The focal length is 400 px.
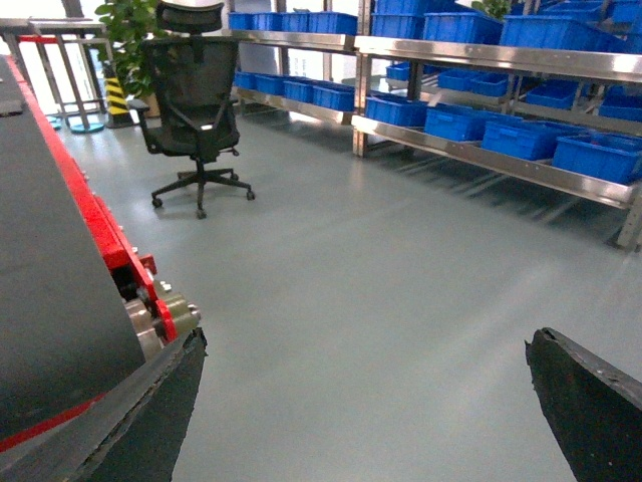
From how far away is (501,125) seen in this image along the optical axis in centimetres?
231.6

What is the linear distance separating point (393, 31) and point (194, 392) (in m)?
3.004

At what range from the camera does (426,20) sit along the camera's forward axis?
246.9 cm

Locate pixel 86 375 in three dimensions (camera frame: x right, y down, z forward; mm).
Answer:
(-245, 127, 410)

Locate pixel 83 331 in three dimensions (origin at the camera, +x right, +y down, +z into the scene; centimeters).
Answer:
(-25.8, 8.6, 42.5)

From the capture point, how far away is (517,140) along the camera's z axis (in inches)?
89.42

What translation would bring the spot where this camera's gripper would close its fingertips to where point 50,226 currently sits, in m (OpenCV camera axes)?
(-0.433, -0.060, 0.515)

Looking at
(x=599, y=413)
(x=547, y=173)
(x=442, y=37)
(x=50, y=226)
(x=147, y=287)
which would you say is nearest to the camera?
(x=599, y=413)

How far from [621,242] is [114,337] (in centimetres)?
244.5

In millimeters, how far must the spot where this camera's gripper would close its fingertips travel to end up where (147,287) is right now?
458

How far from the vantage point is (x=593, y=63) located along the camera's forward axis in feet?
5.971

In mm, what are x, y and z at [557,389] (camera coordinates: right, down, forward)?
(51, 31, 89)

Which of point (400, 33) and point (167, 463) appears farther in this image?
point (400, 33)

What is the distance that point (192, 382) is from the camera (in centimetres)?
9.4

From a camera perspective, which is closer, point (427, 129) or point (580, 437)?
point (580, 437)

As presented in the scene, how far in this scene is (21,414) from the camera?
0.382 meters

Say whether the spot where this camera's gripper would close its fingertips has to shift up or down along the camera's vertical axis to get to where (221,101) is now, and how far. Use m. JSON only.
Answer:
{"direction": "up", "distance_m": 0.863}

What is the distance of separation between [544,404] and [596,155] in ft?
7.631

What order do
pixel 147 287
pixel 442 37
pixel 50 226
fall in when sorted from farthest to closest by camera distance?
1. pixel 442 37
2. pixel 50 226
3. pixel 147 287

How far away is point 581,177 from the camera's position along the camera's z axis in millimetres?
2023

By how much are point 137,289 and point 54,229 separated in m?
0.201

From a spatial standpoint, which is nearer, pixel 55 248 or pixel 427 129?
pixel 55 248

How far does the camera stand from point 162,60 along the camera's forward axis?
1.977 m

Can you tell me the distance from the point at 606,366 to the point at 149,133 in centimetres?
252.1

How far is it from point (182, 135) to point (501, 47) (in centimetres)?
178.1

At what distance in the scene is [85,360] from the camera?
0.411 m

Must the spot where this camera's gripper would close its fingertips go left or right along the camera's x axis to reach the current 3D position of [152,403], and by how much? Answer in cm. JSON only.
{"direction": "left", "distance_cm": 4.1}
